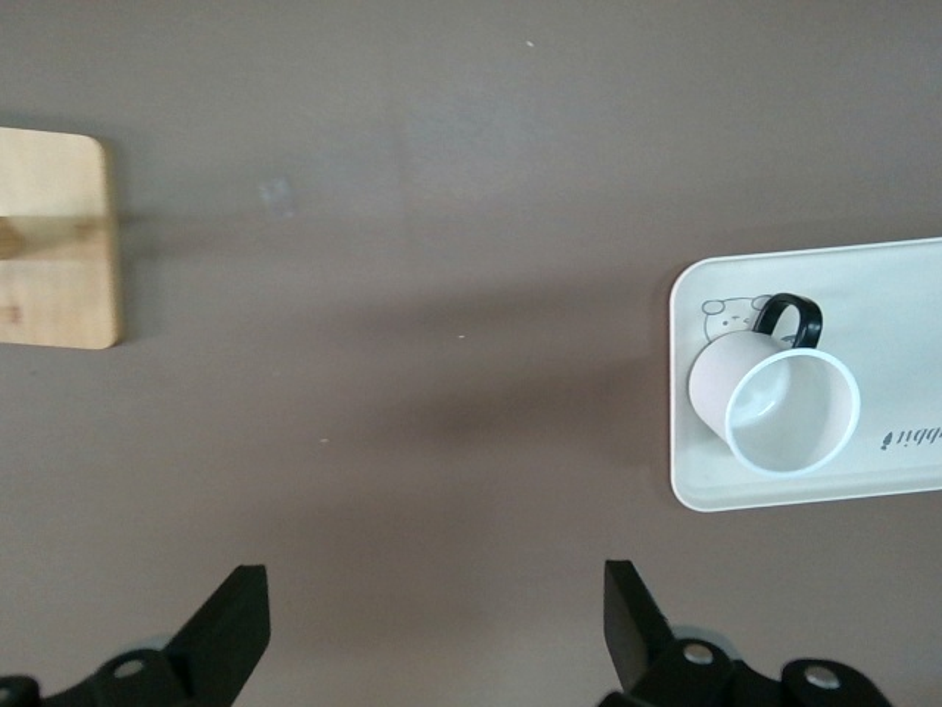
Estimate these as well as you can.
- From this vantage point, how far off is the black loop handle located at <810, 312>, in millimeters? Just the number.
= 389
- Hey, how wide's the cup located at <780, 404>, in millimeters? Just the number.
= 90
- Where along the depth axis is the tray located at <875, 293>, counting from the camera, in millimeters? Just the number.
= 456
